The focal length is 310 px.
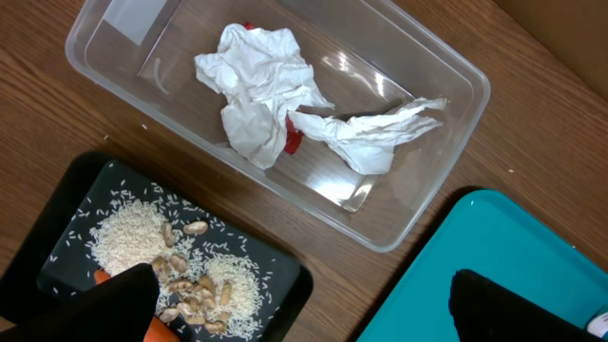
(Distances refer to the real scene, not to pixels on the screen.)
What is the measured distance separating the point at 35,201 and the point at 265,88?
27.5 centimetres

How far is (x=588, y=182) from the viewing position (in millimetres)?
403

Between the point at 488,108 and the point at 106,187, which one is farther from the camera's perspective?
the point at 488,108

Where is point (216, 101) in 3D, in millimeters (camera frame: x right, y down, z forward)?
(-100, -79, 342)

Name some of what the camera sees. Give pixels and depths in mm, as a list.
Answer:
- shallow tray [66,223]: 327 mm
- tub [432,165]: 292 mm

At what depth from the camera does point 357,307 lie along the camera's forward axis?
0.377m

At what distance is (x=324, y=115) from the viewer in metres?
0.336

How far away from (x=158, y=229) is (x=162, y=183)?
0.050 meters

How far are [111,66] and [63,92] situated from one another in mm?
87

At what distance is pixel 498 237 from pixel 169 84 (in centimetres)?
43.7

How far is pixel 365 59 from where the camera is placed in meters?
0.354

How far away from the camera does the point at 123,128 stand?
1.087 ft

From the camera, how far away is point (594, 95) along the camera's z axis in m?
0.395

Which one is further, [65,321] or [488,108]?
[488,108]

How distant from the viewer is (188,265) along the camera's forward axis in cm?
34.3

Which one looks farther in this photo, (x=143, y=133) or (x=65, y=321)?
(x=143, y=133)

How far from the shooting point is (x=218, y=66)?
11.78 inches

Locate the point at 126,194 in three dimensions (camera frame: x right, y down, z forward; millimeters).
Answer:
(-194, 24, 332)
